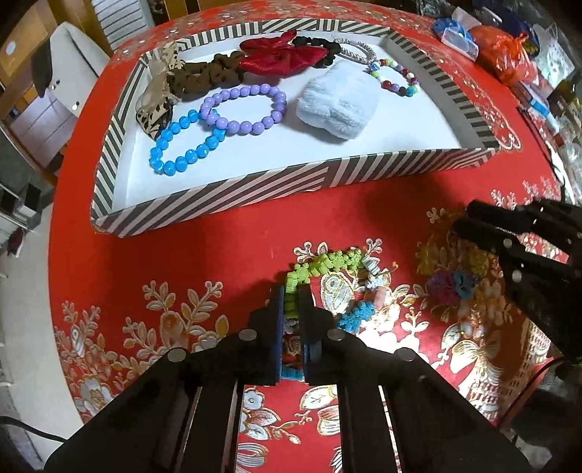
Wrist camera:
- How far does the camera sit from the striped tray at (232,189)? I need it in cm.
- Depth: 11.6 centimetres.
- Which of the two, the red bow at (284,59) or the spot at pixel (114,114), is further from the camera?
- The farther one is the red bow at (284,59).
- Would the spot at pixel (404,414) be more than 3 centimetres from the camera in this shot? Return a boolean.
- True
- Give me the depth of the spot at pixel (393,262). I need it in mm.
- 137 millimetres or so.
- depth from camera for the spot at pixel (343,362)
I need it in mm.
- The spot at pixel (343,362) sits about 67 millimetres away.
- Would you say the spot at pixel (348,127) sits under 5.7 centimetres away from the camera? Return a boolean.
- False
